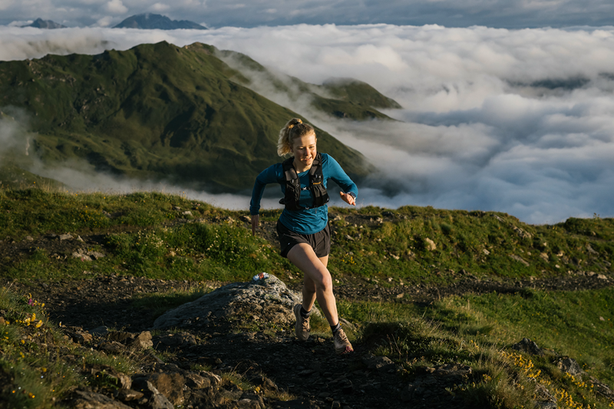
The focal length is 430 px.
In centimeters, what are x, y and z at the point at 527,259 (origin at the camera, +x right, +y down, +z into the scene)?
(1081, 271, 2122)

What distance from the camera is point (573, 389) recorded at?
823 cm

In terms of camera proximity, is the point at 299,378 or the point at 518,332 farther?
the point at 518,332

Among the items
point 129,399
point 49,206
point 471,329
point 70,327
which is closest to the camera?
point 129,399

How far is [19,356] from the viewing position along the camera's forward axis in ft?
12.6

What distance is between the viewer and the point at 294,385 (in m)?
5.83

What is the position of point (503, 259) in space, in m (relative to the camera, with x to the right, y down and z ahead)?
(9.35, 2.63, 20.58)

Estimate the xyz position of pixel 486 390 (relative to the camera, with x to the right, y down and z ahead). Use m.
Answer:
(1.94, 2.00, 4.67)

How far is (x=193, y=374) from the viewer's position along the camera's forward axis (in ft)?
15.8

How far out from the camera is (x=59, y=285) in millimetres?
11844

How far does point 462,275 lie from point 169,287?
12154mm

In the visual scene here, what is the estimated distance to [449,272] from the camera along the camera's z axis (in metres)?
18.5

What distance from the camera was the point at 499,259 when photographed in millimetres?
20516

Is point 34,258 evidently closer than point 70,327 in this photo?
No

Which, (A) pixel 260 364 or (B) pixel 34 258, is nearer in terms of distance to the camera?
(A) pixel 260 364

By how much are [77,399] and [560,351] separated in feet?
41.5

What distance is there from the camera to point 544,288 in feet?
61.9

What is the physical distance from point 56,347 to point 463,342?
18.2ft

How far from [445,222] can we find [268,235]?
30.8 feet

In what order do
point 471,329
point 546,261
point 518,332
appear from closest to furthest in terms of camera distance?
point 471,329 < point 518,332 < point 546,261

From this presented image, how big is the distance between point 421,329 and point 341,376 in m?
1.68

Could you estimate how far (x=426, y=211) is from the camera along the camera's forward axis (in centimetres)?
2509

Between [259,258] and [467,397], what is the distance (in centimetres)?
1163
